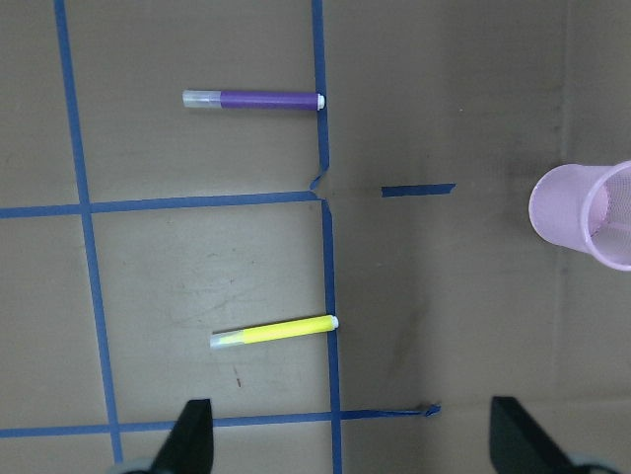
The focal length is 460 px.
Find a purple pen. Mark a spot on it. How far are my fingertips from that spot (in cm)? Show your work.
Where the fingertips would meet: at (353, 403), depth ≈ 16.0 cm
Purple pen: at (200, 99), depth ≈ 43.2 cm
Forward = object depth - fingertip depth = 43.2 - 16.0 = 27.2 cm
Right of the fingertips ≈ -12.5 cm
Down from the fingertips ≈ -18.9 cm
Distance = √(forward² + right² + down²) = √(27.2² + (-12.5)² + (-18.9)²) = 35.4 cm
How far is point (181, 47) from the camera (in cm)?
43.0
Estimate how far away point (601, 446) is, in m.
0.507
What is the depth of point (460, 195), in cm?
45.7
